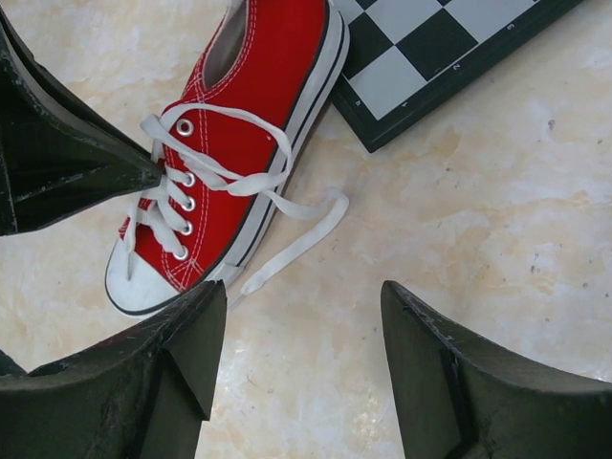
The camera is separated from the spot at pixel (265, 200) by 10 in.
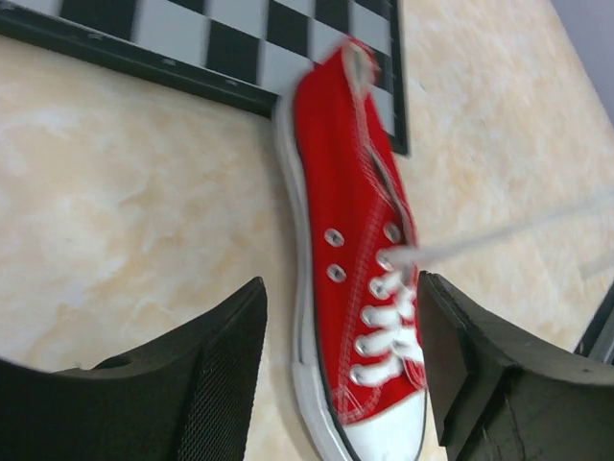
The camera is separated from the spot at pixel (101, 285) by 8 in.
